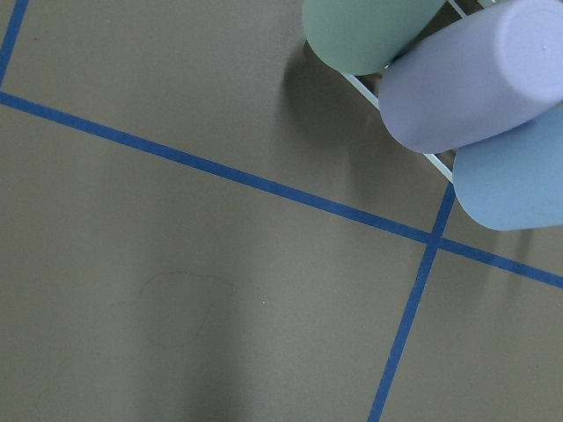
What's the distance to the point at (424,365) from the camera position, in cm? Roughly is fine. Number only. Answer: 35
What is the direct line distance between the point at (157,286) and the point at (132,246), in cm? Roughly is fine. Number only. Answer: 4
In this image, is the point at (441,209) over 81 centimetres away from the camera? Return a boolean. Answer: False
